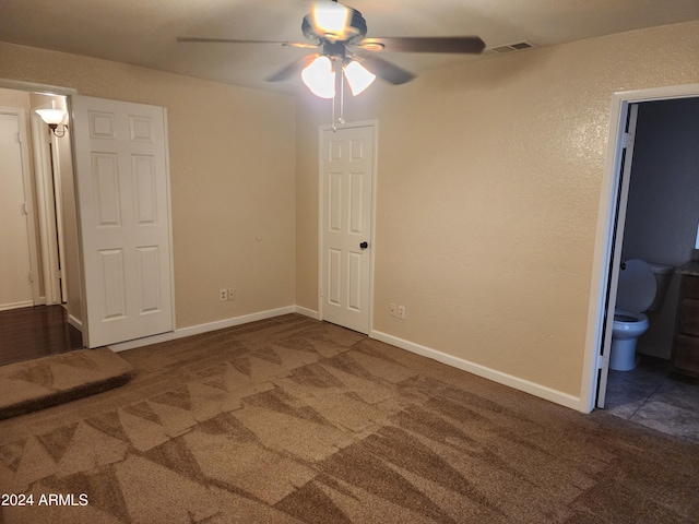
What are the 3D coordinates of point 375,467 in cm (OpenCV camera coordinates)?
(14, 112, 241)

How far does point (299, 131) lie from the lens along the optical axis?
16.3ft

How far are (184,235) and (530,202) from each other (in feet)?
10.1

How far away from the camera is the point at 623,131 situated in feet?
9.25

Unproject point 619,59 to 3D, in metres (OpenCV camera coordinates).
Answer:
(1.66, -1.25, 2.73)

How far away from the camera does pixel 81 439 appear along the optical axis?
8.59 feet

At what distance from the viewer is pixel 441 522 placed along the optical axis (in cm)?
203

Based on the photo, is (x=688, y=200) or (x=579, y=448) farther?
(x=688, y=200)

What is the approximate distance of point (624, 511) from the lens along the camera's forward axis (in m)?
2.14

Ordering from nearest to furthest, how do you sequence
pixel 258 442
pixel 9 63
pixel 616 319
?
1. pixel 258 442
2. pixel 9 63
3. pixel 616 319

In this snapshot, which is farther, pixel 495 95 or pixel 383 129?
pixel 383 129

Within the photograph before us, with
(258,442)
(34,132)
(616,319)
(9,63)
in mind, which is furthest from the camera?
(34,132)

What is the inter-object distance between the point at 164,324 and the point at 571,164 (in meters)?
3.70

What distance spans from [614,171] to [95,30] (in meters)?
3.45

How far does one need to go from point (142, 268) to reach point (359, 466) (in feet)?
8.94

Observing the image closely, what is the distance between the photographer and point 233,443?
2.60 m

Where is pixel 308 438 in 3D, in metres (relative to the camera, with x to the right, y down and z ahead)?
(-0.25, 1.06, 2.68)

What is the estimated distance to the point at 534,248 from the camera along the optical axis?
3.22m

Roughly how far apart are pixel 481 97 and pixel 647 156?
6.34 ft

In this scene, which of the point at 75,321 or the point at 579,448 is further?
the point at 75,321

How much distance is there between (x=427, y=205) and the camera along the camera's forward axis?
3842mm

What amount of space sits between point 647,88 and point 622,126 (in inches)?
9.4

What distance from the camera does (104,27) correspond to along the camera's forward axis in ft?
9.25
